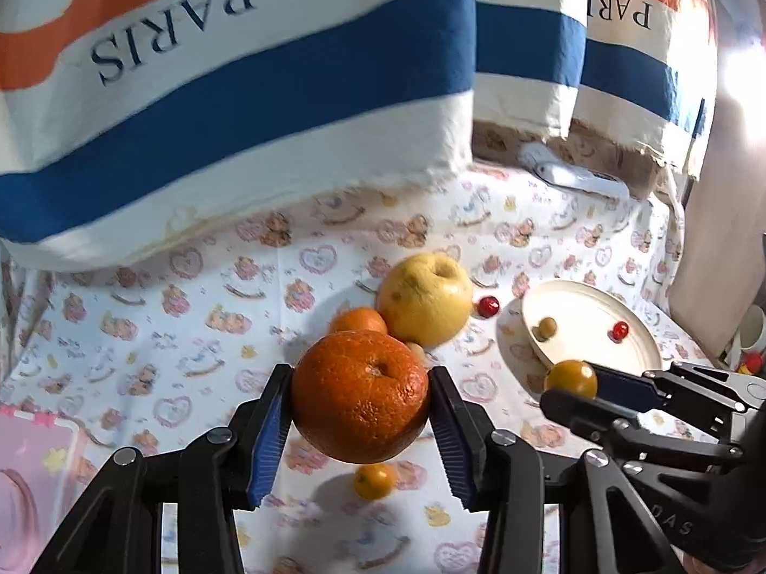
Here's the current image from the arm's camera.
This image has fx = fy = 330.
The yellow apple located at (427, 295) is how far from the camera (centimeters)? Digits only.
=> 27.0
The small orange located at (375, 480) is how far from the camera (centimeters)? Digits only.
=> 18.0
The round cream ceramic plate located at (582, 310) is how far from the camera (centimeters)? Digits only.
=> 35.1
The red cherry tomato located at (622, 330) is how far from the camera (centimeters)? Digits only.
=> 30.2
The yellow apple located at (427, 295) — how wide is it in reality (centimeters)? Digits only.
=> 8.6
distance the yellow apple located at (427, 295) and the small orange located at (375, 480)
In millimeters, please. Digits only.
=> 151
